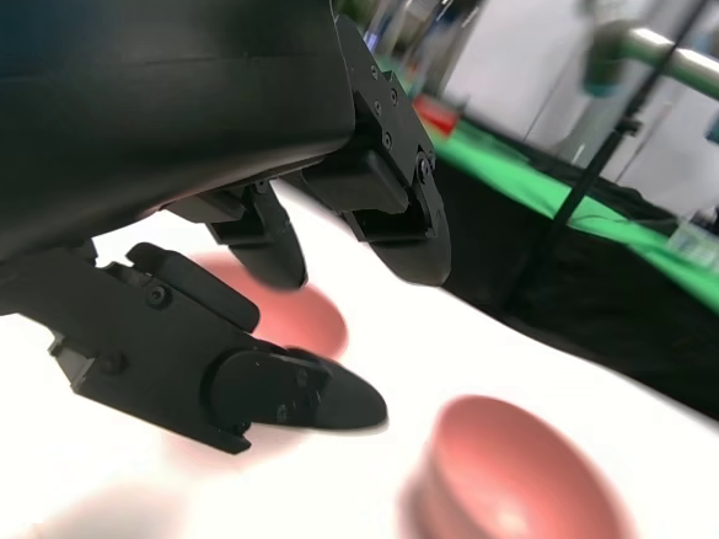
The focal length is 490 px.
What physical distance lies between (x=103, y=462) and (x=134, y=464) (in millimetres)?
14

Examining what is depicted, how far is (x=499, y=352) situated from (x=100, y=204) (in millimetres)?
474

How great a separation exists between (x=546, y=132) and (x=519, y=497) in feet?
5.27

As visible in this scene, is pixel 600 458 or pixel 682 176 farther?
pixel 682 176

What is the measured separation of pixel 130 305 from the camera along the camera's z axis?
3.26 inches

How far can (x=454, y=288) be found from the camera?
0.92 meters

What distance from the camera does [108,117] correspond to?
0.183 feet

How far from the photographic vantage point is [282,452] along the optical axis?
0.28 m

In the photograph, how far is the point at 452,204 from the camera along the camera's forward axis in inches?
34.25

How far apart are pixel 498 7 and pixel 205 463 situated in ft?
5.80

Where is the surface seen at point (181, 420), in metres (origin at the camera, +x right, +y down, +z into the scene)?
(-0.033, 0.028, 0.089)

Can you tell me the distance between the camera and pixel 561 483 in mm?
288

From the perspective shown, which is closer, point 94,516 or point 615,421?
point 94,516

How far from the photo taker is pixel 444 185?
866 millimetres

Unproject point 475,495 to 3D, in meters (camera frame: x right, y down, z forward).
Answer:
(0.070, 0.137, 0.294)

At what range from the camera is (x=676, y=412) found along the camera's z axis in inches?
20.34

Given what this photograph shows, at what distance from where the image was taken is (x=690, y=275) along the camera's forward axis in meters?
0.80

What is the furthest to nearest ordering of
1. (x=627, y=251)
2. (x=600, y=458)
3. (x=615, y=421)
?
(x=627, y=251), (x=615, y=421), (x=600, y=458)

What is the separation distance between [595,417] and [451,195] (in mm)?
502

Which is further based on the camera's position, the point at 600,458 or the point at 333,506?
the point at 600,458

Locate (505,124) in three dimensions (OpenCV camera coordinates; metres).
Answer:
(0.495, -0.490, 1.638)

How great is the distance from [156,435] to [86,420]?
0.04 m

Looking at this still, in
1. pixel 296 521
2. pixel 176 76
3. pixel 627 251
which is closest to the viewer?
pixel 176 76
